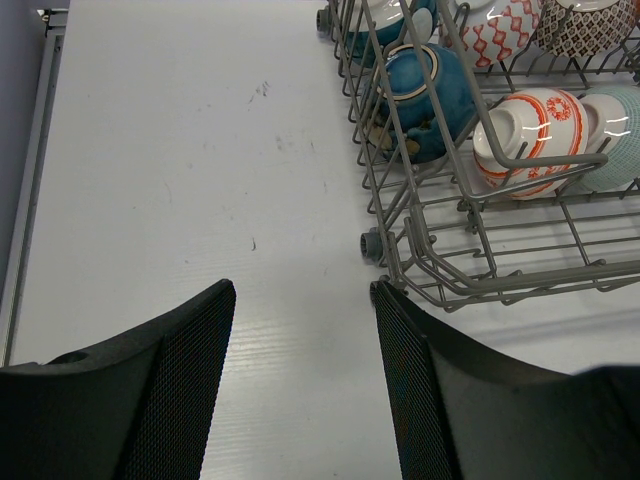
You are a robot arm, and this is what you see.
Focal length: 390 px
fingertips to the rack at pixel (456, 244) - 32 centimetres.
